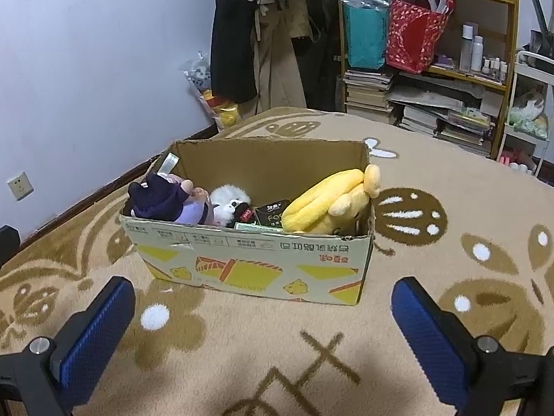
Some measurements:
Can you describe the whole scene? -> An open cardboard box holding soft toys and a few other items sits on a beige surface with brown patterns. Two gripper fingers with blue pads reach in from the lower corners. Behind it are hanging clothes, a white wall, and shelves with stacked papers, bags and bottles.
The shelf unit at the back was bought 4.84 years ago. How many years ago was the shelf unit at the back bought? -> 4.84 years ago
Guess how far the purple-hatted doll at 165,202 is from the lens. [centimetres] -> 26.7 cm
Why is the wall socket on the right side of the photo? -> The wall socket is actually on the left side of the photo.
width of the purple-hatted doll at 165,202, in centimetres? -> 4.2 cm
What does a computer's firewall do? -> It filters network traffic to block unwanted connections.
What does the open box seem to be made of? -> It seems to be made of cardboard.
